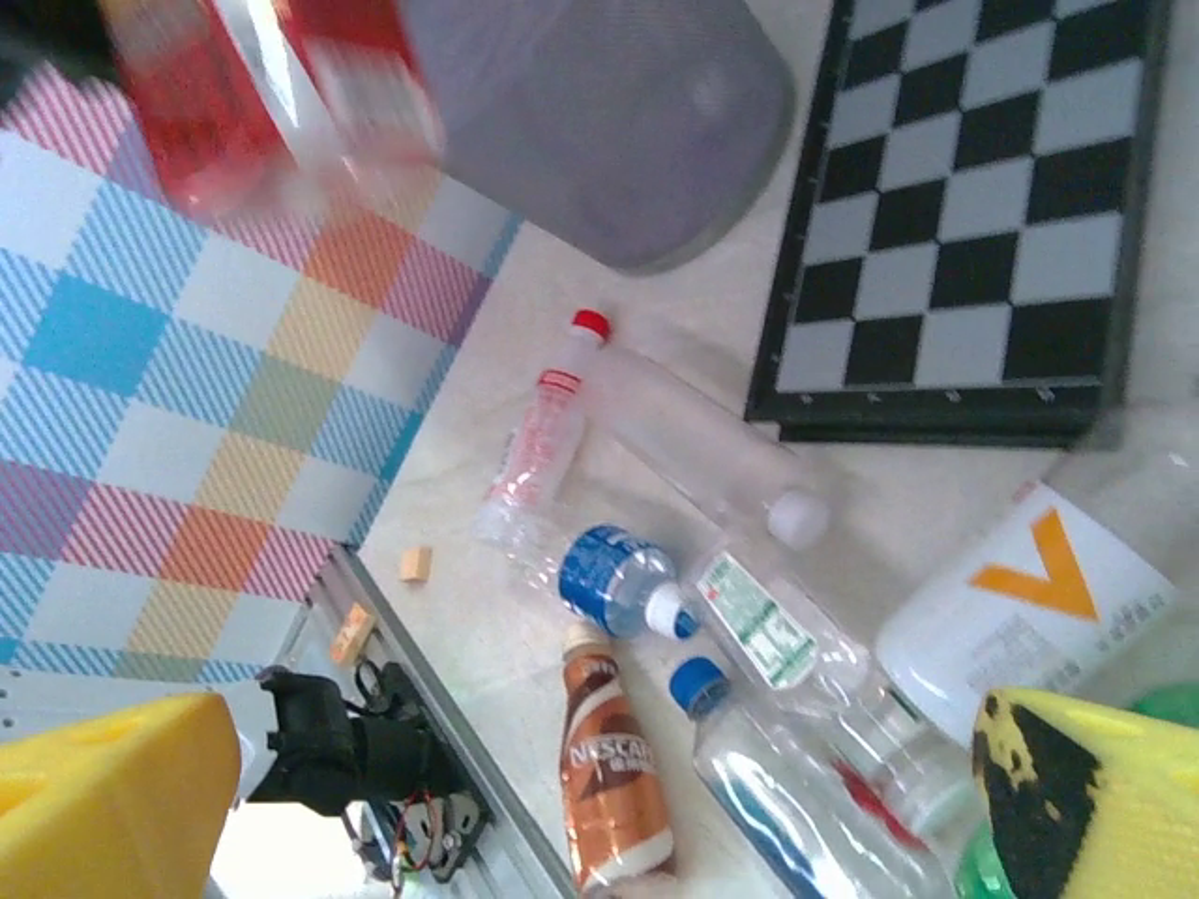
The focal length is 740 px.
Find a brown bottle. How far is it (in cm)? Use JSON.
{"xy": [619, 825], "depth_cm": 39.3}
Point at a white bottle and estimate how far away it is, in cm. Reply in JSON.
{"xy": [725, 467], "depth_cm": 41.4}
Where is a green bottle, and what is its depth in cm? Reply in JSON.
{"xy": [980, 856], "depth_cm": 27.8}
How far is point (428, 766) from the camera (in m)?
0.585
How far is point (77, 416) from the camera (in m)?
0.657
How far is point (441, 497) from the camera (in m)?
0.720
